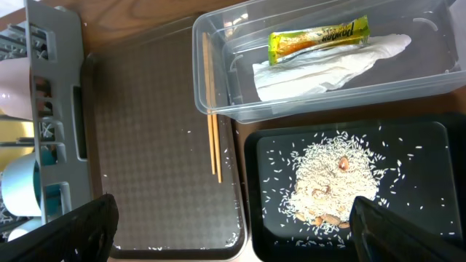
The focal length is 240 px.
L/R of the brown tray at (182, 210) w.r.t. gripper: left
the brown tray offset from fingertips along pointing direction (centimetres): 23.9
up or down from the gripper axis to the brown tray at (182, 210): down
